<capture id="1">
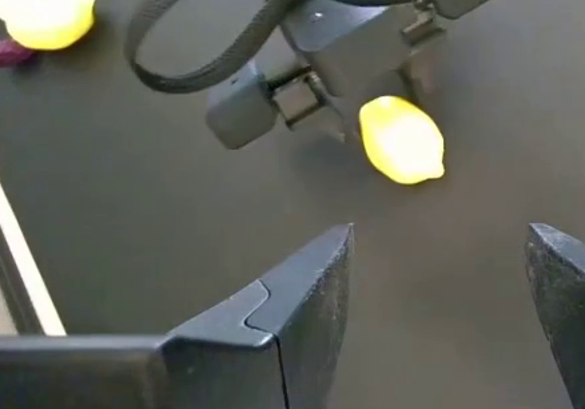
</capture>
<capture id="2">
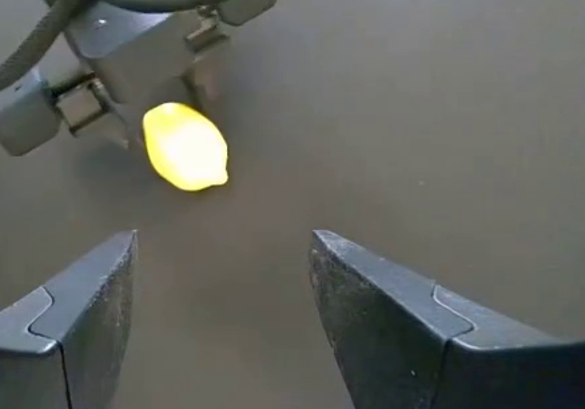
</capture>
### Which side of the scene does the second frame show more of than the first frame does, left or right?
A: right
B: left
A: right

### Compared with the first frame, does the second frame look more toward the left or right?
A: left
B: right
B: right

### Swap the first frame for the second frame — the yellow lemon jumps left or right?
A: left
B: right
A: left

